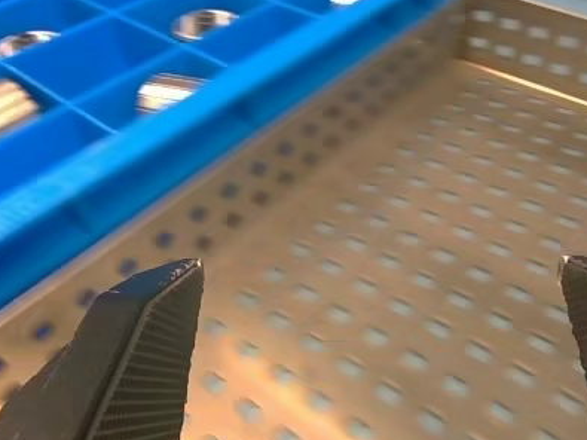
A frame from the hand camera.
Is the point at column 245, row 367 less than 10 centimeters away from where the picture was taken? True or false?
False.
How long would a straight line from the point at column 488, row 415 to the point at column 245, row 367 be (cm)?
8.1 centimeters.
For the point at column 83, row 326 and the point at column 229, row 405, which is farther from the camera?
The point at column 229, row 405.
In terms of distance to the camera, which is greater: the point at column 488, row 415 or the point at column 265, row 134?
The point at column 265, row 134.
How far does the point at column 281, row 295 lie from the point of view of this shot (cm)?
22.3 centimeters.
